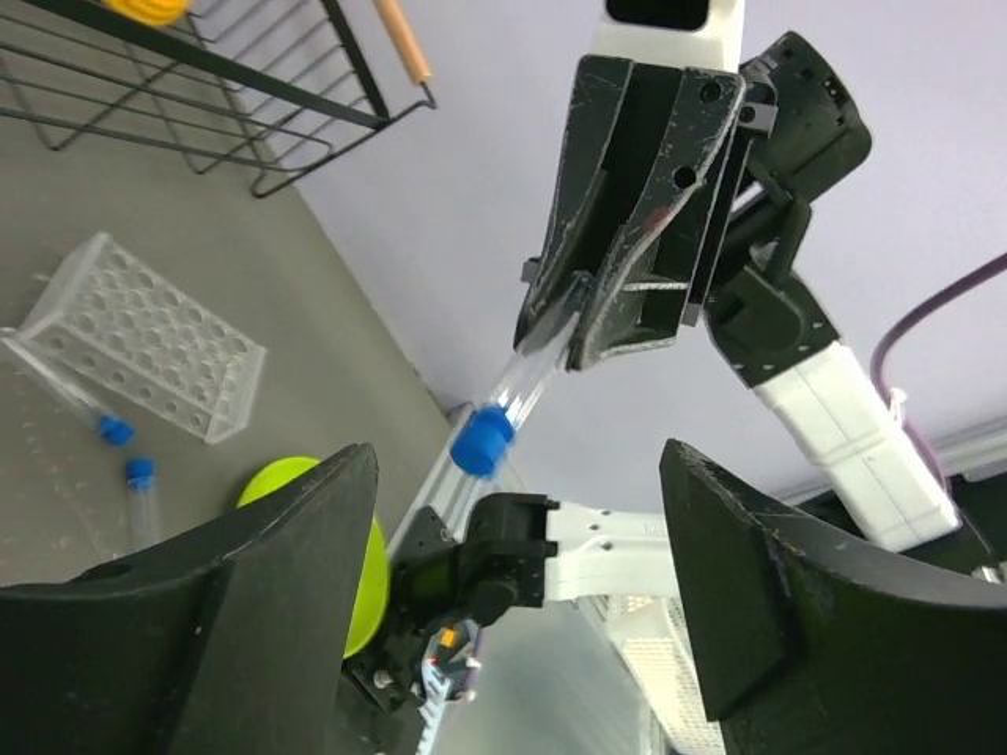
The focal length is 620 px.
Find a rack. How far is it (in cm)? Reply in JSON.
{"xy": [260, 85], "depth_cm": 39.3}
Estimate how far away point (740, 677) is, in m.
0.096
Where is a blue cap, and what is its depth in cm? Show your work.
Location: (480, 447)
Edge pixels: (466, 471), (504, 409)
Span in the image = sqrt((504 - 466)^2 + (471 - 409)^2) = 73 px
Real span ≈ 1.8 cm
Depth = focal length * real span / span in the image = 620 * 1.8 / 73 = 15.3 cm
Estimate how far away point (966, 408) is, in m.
0.694
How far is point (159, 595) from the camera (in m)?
0.062
